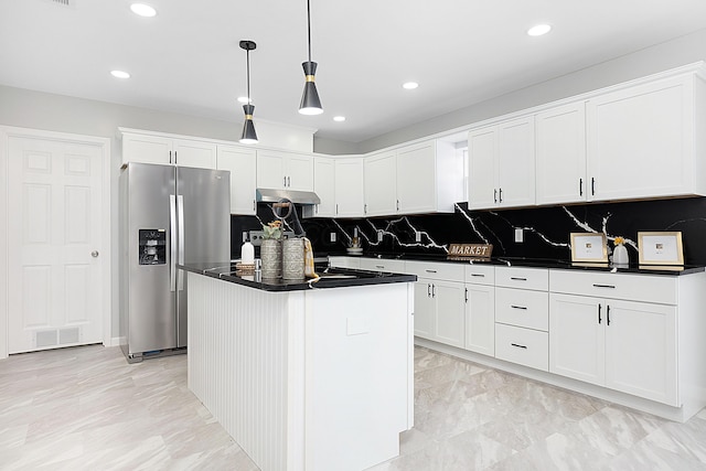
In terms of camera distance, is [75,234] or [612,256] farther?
[75,234]

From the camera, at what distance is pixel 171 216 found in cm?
408

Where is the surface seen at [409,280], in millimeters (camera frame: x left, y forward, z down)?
(-306, 2207, 244)

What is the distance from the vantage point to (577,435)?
239 cm

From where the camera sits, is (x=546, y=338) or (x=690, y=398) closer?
(x=690, y=398)

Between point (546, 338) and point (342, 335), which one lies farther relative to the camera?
point (546, 338)

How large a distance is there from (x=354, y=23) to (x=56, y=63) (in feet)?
8.55

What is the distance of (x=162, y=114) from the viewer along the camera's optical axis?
4.67m

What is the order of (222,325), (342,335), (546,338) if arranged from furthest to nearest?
(546,338)
(222,325)
(342,335)

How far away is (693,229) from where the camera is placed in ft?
9.68

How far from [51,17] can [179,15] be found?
0.88m

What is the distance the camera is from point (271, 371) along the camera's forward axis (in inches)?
76.7

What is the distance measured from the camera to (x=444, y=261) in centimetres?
402

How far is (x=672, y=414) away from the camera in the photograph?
258 centimetres

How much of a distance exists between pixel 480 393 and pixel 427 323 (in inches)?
47.8

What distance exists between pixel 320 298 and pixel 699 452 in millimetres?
2208

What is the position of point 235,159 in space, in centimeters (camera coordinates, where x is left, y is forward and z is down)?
(138, 480, -89)

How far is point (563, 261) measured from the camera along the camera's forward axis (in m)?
3.53

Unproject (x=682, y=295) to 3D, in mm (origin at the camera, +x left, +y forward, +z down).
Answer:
(-2063, 2564, 373)

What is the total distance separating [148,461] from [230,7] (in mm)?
2708

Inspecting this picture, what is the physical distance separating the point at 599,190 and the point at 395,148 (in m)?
2.47

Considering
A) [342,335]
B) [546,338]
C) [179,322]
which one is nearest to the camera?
[342,335]

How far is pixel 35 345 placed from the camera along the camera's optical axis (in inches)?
164
